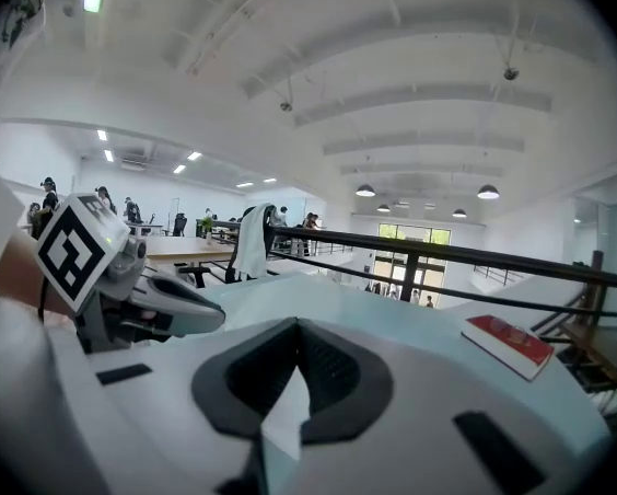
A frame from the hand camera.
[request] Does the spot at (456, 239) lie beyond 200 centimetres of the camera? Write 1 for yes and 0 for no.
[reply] 1
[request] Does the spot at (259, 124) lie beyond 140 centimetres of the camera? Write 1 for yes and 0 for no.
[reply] 1
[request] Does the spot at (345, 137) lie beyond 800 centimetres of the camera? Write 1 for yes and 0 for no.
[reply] 0
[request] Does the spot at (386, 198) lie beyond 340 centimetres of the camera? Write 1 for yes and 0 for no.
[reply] 1
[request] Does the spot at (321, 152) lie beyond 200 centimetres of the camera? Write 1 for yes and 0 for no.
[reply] 1
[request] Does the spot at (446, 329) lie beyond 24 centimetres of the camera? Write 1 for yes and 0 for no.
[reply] 1
